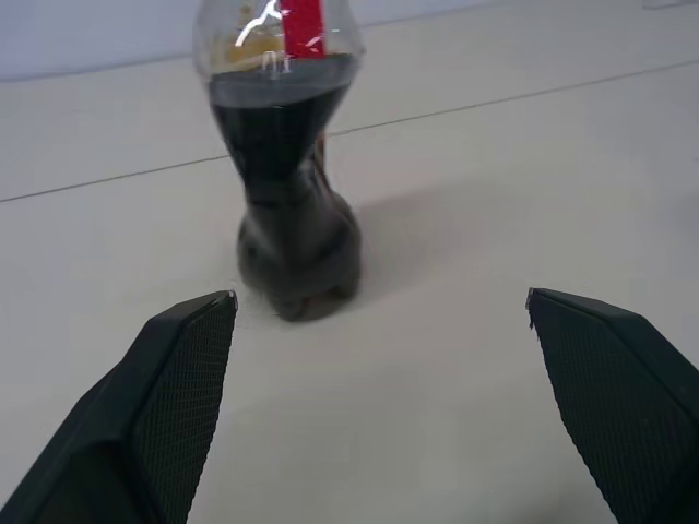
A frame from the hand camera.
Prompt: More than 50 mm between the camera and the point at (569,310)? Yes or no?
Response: Yes.

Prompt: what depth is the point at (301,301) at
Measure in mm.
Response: 191 mm.

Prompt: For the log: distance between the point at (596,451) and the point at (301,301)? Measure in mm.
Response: 133 mm.

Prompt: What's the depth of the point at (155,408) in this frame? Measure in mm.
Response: 62 mm.

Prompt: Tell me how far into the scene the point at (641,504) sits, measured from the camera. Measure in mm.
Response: 65 mm.

